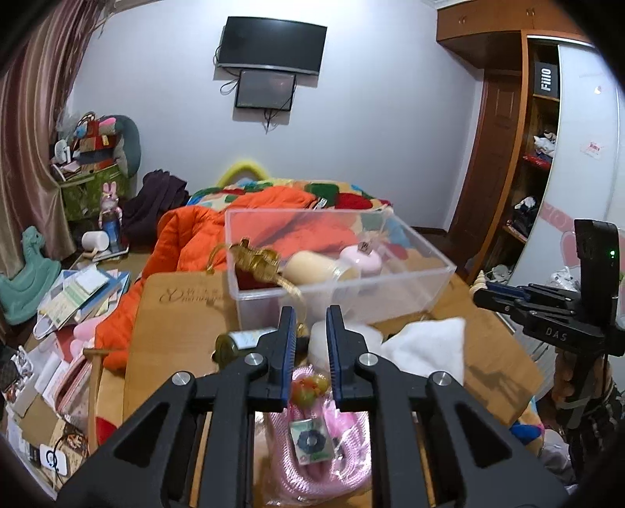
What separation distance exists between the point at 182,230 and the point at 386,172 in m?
1.942

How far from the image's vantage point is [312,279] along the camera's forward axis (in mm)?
241

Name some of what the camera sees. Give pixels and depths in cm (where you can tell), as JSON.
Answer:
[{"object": "green-yellow gourd charm", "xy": [309, 389]}, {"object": "white pouch", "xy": [426, 350], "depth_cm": 16.7}, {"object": "gold ornament", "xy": [258, 264], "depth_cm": 19.8}, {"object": "green bottle", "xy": [234, 344], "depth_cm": 16.0}, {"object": "table", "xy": [189, 332], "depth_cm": 21.5}]

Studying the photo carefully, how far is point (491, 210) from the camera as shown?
1763mm

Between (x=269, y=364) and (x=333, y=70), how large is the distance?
197.3cm

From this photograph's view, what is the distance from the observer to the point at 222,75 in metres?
1.277

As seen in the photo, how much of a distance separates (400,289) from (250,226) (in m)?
0.206

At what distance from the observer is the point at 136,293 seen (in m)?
0.419

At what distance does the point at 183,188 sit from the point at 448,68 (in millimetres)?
2473

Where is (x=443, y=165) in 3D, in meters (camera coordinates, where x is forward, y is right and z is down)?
(2.075, 1.336, -0.885)

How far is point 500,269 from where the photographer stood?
1372mm

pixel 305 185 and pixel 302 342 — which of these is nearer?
pixel 302 342

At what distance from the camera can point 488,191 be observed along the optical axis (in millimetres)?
1784

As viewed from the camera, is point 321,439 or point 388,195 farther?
point 388,195

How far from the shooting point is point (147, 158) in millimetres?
1411

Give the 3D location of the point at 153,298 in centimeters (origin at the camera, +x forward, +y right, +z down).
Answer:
(23.7, -19.0, 5.6)

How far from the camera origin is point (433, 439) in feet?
0.153

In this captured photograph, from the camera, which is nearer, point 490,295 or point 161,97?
point 490,295
